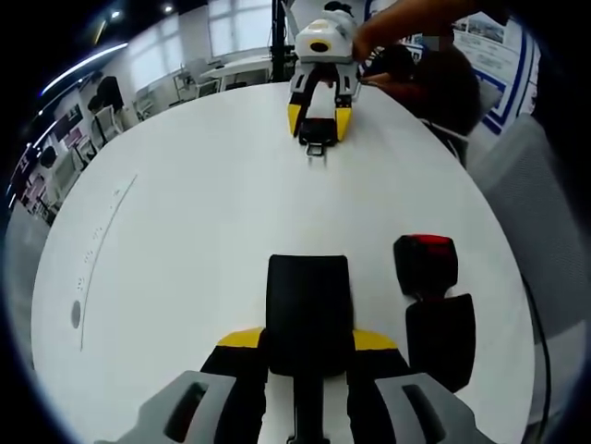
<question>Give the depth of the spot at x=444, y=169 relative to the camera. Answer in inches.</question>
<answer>8.8 in.</answer>
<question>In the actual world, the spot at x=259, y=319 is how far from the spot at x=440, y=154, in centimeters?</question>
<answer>34.3 cm.</answer>
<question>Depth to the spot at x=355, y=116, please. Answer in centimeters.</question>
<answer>30.4 cm.</answer>
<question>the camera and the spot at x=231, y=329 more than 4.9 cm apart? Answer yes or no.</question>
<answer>Yes.</answer>
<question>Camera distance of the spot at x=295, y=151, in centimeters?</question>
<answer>23.3 cm.</answer>
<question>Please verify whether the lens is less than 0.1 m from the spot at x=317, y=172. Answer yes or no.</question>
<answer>No.</answer>
